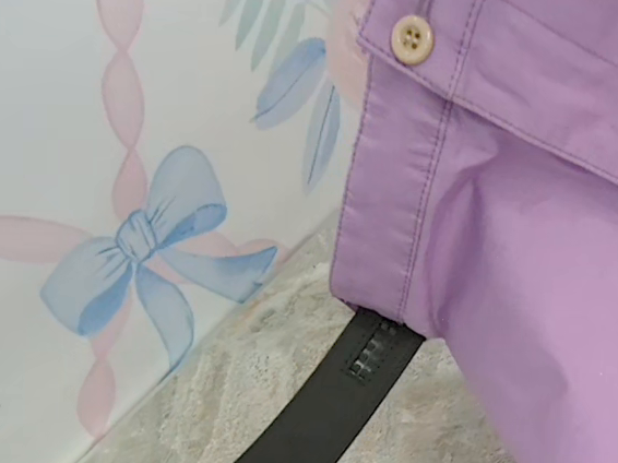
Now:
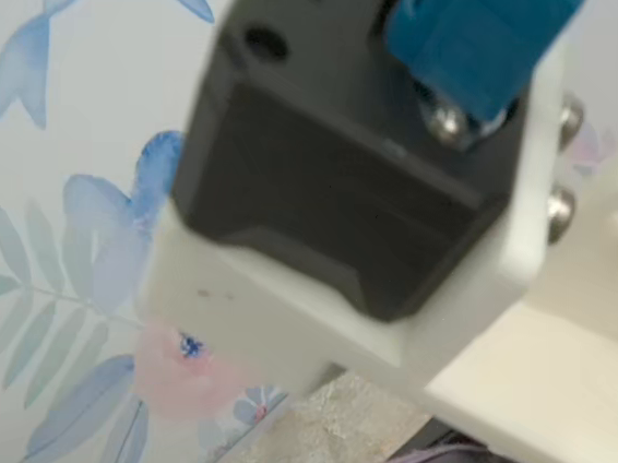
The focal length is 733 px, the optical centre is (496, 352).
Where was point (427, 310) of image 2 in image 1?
moved
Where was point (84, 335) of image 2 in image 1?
[288, 12]
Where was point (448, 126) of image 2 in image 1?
moved
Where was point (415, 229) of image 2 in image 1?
moved
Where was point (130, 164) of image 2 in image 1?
out of view
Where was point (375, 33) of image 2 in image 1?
moved
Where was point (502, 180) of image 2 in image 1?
moved
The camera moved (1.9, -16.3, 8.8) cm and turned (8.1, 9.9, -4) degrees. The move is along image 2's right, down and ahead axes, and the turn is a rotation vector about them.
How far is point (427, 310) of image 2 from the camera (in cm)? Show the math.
Match in image 1: it moved, so can't triangulate
Depth ≈ 8.1 cm
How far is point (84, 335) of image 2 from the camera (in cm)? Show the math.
Match in image 1: (288, 12)
Lens distortion: small, but non-square pixels can throw off triangulation
Depth ≈ 45.1 cm
